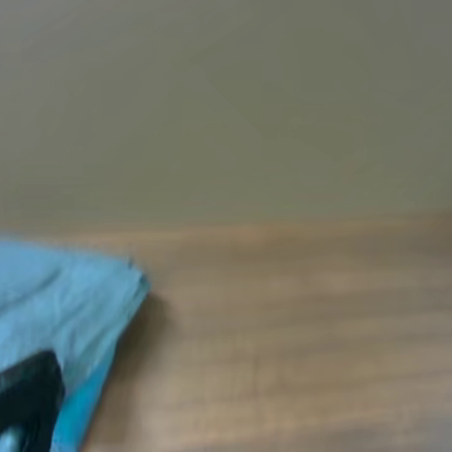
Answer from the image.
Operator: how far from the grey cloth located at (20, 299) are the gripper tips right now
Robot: ~44.0 centimeters
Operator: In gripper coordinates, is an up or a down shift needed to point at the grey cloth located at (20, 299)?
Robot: down
